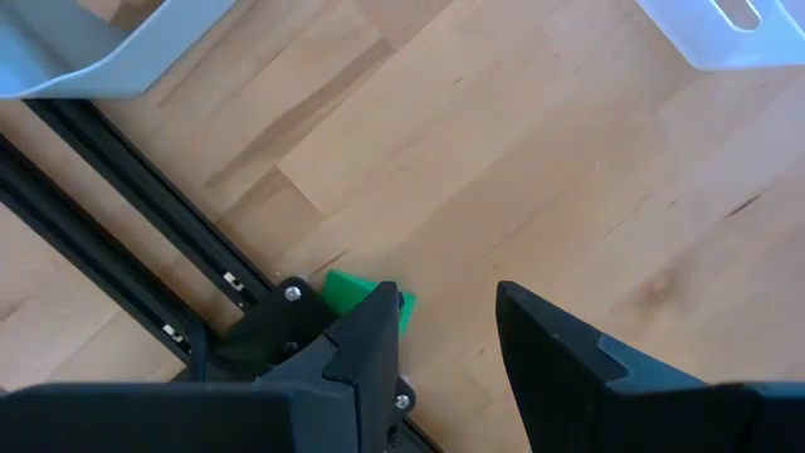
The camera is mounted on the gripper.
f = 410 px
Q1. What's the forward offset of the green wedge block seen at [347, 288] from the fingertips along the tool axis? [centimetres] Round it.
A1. around 15cm

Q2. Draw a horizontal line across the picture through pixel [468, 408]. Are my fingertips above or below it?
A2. above

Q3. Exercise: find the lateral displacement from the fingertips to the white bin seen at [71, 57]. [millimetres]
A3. left: 212mm

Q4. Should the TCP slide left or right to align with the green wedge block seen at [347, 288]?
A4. left

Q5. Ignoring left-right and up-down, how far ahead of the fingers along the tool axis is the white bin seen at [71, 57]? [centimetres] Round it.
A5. around 17cm

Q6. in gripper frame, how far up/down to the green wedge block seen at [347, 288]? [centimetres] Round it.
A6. down: 8cm

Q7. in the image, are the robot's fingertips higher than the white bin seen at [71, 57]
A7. no

